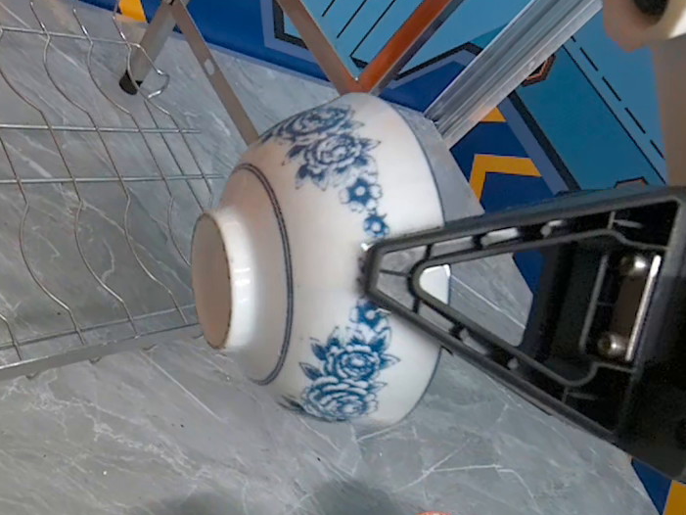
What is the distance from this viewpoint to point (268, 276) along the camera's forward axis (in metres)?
0.22

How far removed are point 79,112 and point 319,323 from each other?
0.33 metres

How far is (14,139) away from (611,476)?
0.59m

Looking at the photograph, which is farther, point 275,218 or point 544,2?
point 544,2

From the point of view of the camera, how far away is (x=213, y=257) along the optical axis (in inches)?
9.03

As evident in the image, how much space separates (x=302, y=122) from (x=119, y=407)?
19.5 centimetres

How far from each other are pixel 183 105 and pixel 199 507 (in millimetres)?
332

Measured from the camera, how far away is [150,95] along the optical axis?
0.53 m

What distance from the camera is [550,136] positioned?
89.2 centimetres

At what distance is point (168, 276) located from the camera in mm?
430

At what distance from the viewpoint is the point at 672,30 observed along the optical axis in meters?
0.22

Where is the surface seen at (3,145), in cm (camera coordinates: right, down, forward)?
(-21.7, -6.9, 39.0)

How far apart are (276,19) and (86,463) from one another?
518 mm

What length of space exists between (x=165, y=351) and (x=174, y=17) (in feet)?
0.74

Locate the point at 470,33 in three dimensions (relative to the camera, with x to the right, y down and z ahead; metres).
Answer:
(0.131, -0.241, 0.882)

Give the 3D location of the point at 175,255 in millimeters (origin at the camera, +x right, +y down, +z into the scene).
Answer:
(-118, -2, 446)

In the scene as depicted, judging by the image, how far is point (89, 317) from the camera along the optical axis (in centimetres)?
36.3

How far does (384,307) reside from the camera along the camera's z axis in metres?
0.21

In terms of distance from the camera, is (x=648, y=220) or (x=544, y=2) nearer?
(x=648, y=220)

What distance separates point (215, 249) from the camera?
229 millimetres
